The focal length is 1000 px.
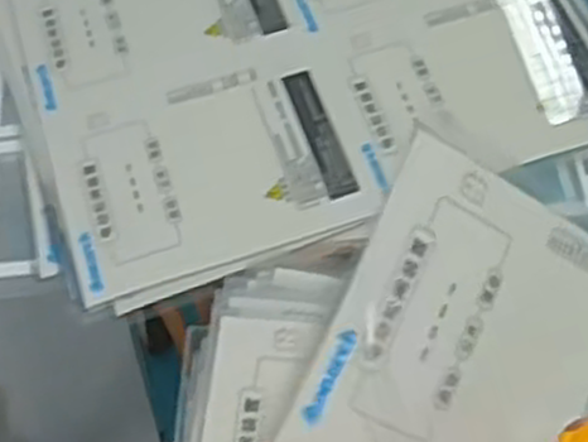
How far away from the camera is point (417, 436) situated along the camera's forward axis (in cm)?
42.6

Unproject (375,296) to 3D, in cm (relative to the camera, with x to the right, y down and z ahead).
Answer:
(3.4, 3.1, 41.6)

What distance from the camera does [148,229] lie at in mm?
620

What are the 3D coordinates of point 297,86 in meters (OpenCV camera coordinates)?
(0.002, -0.090, 0.663)

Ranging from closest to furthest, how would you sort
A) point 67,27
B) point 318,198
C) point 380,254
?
1. point 380,254
2. point 318,198
3. point 67,27

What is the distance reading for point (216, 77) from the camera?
2.195ft

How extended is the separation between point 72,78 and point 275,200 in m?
0.173

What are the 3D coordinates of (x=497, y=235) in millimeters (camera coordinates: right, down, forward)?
(90, 6, 440)

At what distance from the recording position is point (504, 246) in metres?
0.443

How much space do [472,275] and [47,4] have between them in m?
0.416

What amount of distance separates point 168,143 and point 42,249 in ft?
0.341

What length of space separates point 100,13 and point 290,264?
26.4 centimetres

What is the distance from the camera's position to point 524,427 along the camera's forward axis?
0.451 meters

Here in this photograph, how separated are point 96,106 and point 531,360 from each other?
349mm

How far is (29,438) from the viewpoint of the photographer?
1224 millimetres

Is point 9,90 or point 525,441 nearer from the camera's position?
point 525,441

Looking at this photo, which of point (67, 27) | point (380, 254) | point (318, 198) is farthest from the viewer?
point (67, 27)

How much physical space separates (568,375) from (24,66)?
0.423m

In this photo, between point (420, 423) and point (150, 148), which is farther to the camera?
point (150, 148)

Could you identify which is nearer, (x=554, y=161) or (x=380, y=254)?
(x=380, y=254)

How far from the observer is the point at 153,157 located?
645 mm

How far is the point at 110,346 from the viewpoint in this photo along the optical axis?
4.082 ft

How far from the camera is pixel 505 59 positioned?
67.5cm
